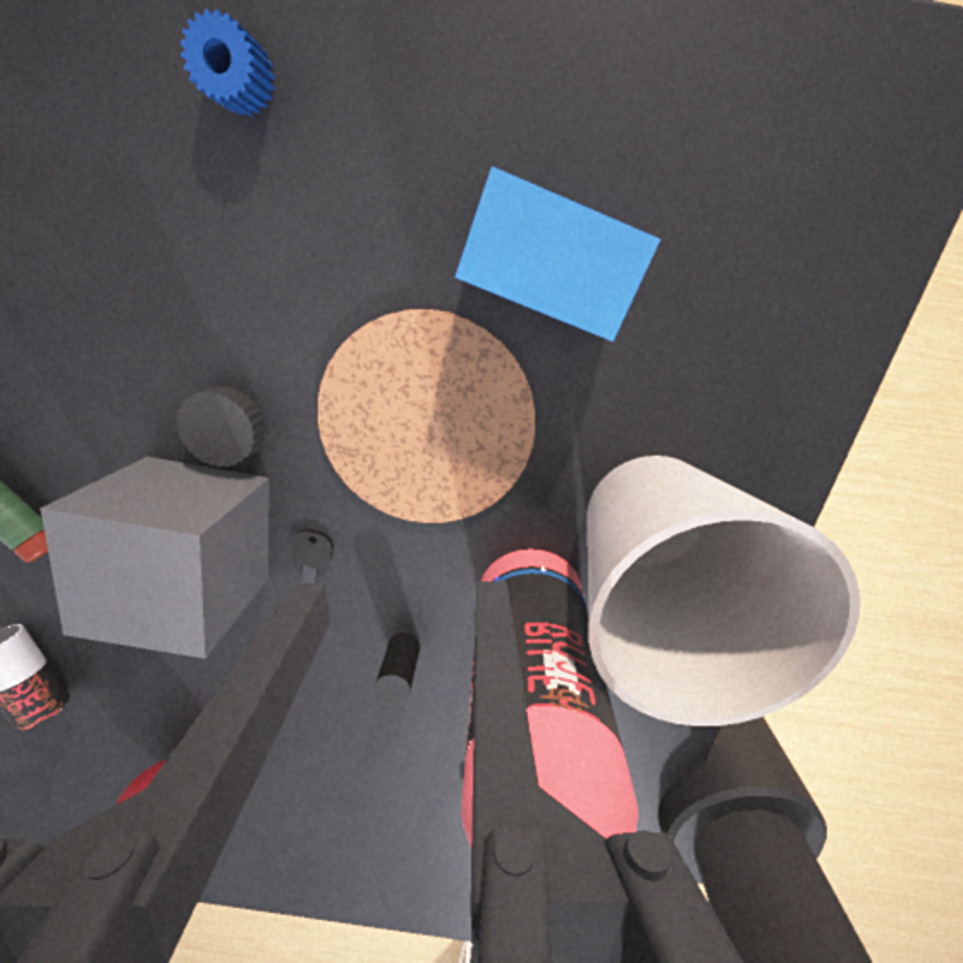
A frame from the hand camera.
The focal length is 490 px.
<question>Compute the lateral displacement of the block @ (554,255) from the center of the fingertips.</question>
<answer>From here, 4.2cm right.</answer>
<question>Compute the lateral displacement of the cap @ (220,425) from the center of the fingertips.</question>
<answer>From here, 9.2cm left.</answer>
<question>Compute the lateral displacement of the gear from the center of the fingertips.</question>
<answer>From here, 7.0cm left.</answer>
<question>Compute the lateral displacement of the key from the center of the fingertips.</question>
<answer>From here, 6.4cm left.</answer>
